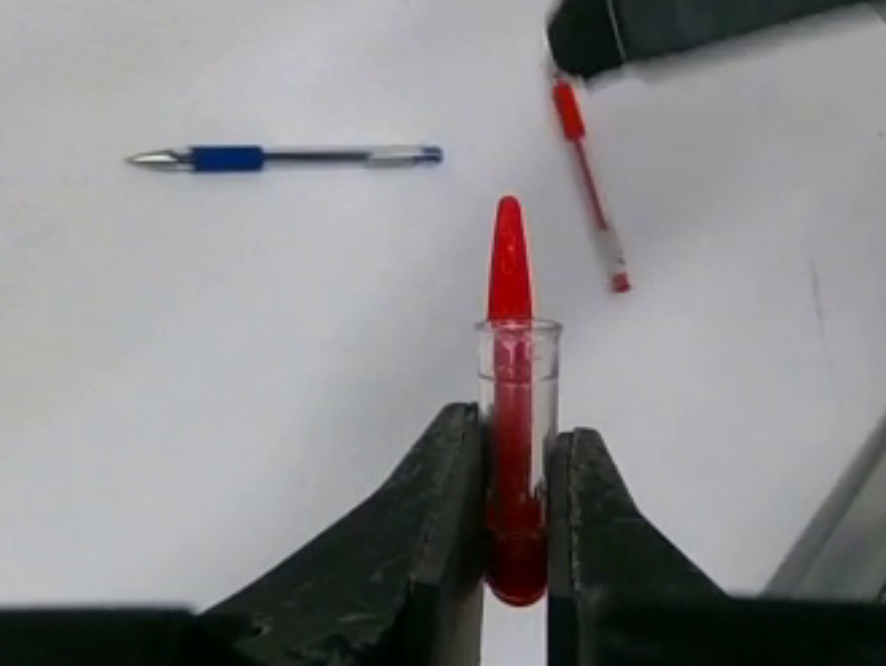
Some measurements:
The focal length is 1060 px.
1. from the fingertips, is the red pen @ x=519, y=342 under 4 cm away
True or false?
True.
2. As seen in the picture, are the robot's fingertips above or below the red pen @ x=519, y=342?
Below.
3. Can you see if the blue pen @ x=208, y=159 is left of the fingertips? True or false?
True.
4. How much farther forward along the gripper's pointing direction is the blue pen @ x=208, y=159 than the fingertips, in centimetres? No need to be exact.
24 cm.
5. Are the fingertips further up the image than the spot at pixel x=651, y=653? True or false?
True.
